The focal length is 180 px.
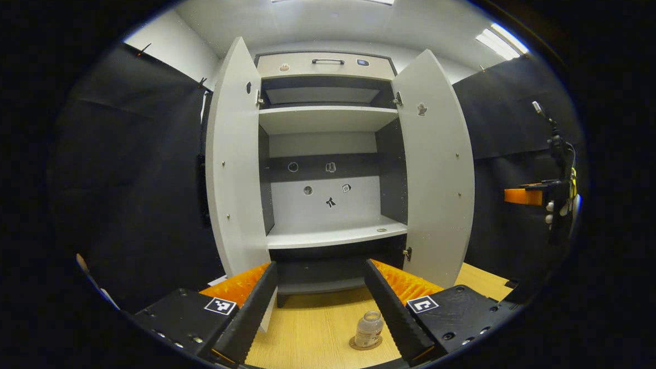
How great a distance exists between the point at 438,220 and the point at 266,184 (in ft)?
1.854

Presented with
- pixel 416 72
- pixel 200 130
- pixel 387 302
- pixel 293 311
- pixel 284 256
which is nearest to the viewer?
pixel 387 302

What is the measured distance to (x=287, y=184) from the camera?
0.704 meters

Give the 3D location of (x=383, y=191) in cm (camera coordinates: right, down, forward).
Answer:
(23.6, 3.6, 73.1)

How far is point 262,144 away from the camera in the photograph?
572 mm

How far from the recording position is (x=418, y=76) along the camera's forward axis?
37.3 centimetres

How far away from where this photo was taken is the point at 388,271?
0.395 ft

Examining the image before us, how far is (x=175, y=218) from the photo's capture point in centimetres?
66.3

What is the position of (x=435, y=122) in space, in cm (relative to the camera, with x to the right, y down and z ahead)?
(27.7, -18.0, 36.8)

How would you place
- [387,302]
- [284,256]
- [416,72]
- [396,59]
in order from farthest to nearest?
[396,59] > [284,256] > [416,72] > [387,302]

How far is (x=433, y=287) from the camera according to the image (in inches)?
3.34

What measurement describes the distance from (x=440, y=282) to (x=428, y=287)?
41.1cm

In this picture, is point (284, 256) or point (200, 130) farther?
point (200, 130)

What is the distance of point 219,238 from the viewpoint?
21.7 centimetres

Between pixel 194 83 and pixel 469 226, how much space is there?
152.1cm

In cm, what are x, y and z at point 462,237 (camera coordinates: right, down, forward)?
(30.5, 13.5, 29.5)

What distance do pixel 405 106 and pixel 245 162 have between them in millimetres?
508

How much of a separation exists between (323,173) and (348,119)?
26.9 centimetres

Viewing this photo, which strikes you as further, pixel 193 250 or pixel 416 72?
pixel 193 250

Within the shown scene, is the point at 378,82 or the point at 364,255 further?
the point at 364,255

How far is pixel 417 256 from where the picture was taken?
462 millimetres

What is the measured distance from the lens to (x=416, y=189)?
0.486 meters

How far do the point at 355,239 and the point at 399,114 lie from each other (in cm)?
48.0
